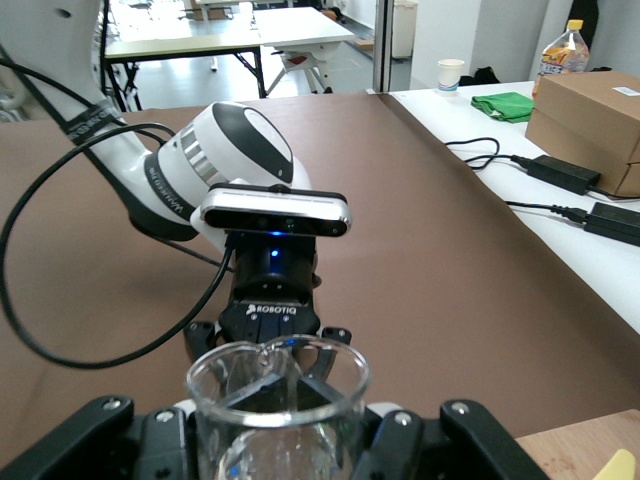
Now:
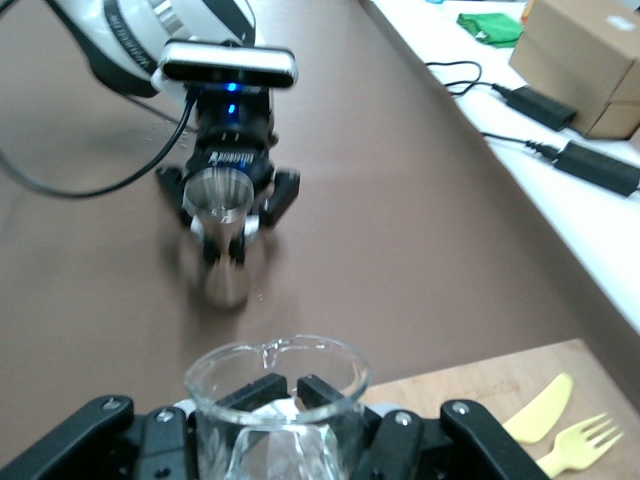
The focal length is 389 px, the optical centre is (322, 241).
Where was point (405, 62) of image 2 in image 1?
[425, 144]
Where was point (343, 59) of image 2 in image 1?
[367, 147]
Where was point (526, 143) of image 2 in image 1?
[551, 208]
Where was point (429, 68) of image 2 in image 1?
[449, 147]
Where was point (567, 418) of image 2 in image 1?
out of view
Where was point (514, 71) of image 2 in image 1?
[531, 142]
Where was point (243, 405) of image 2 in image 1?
on the gripper
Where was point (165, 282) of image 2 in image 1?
hidden
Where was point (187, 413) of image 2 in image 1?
on the gripper
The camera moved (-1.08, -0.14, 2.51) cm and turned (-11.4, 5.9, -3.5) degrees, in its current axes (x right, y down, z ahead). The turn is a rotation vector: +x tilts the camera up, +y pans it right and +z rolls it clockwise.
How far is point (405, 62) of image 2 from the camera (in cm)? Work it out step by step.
Same point in image 1: (425, 144)
Lens distortion: small
Without the rotation = (425, 144) rotated by (11.4, -5.9, 3.5) degrees = (397, 66)
Parallax in x = 397 - 405 = -8 px, too small to triangulate
Depth ≈ 77.5 cm
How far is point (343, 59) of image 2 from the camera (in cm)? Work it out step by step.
Same point in image 1: (367, 147)
Lens distortion: small
Without the rotation = (367, 147) rotated by (11.4, -5.9, 3.5) degrees = (337, 63)
Parallax in x = 337 - 343 = -6 px, too small to triangulate
Depth ≈ 75.6 cm
